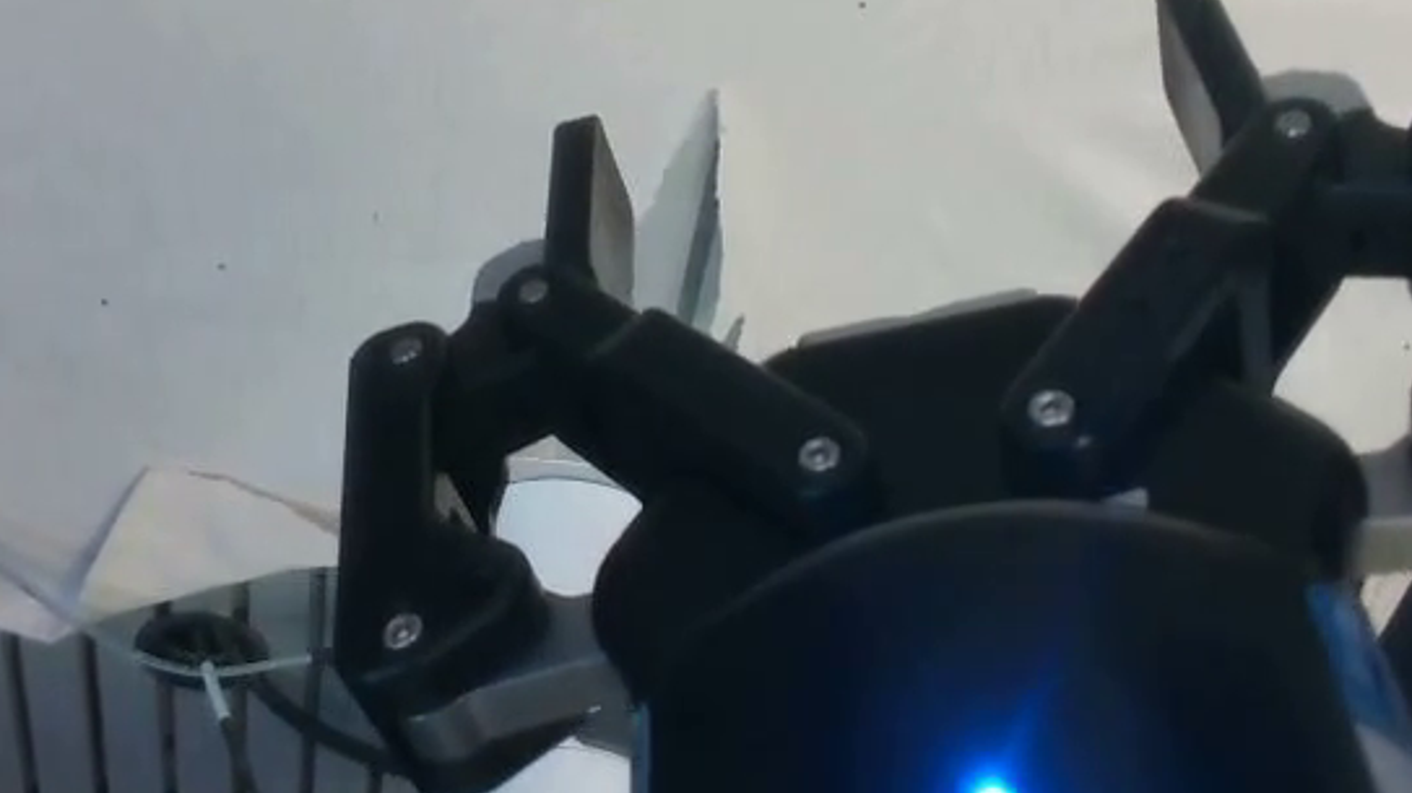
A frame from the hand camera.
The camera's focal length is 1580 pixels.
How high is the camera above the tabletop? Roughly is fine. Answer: 56 cm
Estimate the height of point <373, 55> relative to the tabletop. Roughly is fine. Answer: 0 cm
